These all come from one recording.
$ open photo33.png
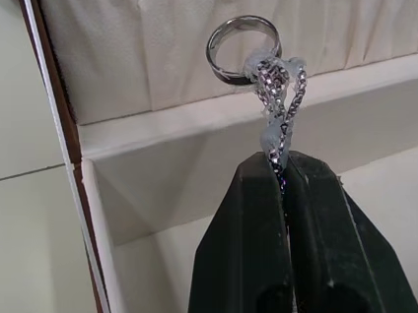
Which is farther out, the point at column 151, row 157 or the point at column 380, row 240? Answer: point at column 151, row 157
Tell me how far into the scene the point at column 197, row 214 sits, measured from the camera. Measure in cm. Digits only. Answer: 17.7
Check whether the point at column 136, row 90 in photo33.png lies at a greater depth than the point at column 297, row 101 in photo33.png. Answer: yes
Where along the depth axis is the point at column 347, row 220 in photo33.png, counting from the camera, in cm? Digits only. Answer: 6.7
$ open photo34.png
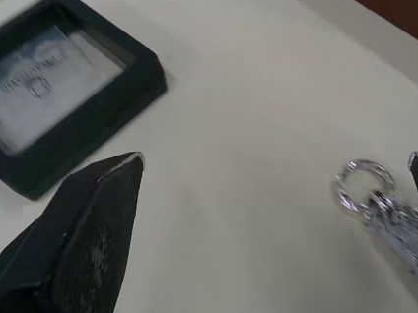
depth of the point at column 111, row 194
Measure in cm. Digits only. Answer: 8.1
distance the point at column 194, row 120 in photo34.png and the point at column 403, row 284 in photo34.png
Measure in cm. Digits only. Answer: 9.6
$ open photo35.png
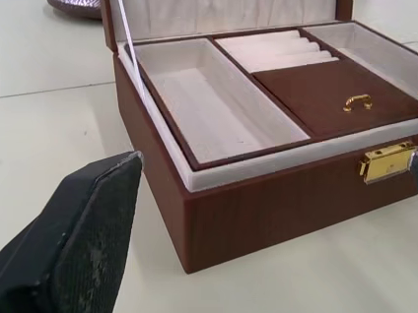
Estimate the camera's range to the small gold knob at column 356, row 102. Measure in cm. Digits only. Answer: 22.2
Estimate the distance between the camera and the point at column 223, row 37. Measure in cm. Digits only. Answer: 31.1
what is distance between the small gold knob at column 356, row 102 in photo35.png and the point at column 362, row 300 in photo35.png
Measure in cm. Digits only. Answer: 10.8
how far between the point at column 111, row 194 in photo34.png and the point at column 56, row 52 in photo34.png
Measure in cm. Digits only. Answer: 12.0
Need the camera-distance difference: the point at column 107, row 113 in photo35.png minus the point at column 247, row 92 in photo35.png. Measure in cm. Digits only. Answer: 7.9
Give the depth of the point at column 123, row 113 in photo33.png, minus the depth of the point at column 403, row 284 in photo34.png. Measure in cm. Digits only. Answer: 4.2
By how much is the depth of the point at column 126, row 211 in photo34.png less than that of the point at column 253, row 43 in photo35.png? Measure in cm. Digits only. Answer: 21.4
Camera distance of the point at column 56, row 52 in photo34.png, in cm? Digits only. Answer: 17.6
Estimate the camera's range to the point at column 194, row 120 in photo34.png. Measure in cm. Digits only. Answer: 16.2
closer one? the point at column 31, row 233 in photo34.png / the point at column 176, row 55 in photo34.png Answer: point at column 31, row 233 in photo34.png
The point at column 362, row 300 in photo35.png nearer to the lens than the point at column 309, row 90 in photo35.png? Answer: yes
